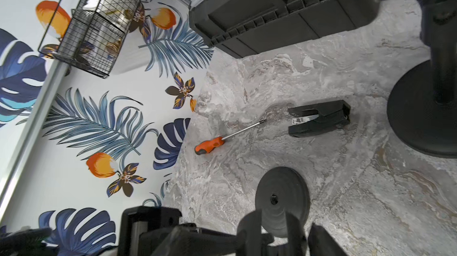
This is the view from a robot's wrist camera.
- the smaller black disc near <282, 196> sideways distance from gripper (cm; positive means right): +5.3
